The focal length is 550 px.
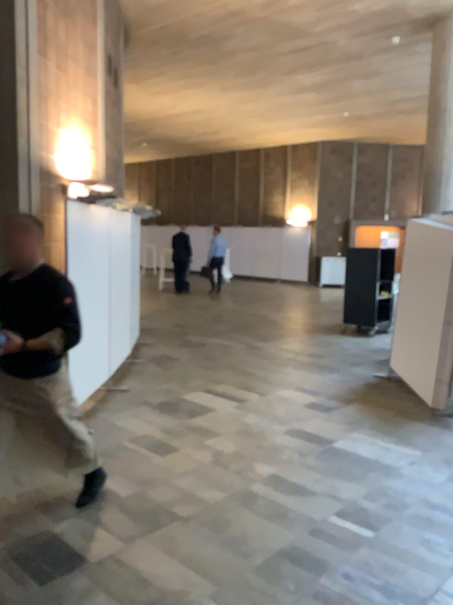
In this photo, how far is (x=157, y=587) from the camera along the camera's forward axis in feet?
8.70

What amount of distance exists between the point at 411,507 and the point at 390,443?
103 centimetres

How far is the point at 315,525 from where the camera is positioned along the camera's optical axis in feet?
10.6

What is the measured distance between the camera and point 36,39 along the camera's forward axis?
13.9 ft

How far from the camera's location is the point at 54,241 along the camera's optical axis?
189 inches

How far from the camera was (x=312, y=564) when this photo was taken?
285 cm

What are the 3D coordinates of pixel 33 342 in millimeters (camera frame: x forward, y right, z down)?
(2867, -1004, 206)

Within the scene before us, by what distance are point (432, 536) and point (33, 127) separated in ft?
13.2

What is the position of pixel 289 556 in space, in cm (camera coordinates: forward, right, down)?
(292, 34, 135)

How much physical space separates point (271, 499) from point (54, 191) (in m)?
3.09

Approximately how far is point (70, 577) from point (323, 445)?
2295 mm

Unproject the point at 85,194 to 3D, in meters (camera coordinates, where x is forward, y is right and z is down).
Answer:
(4.82, -1.24, -0.95)

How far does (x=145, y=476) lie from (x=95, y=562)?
98 centimetres

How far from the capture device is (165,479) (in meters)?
3.76

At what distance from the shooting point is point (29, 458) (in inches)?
123

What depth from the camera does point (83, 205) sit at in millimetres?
4974

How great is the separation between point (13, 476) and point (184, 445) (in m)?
1.55

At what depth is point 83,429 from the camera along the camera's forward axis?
338 centimetres
